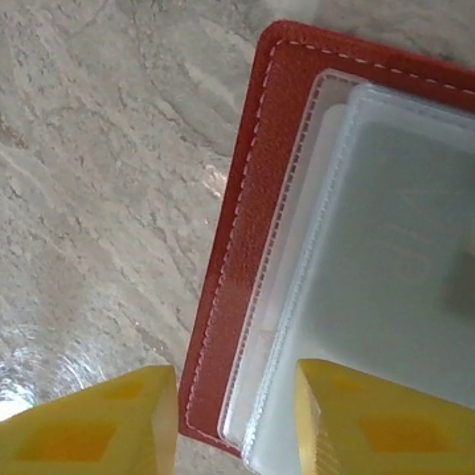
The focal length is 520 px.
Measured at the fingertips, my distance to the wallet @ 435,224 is 4.5 centimeters.
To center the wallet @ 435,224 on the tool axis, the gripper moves 3.4 centimeters to the right and 2.9 centimeters up.
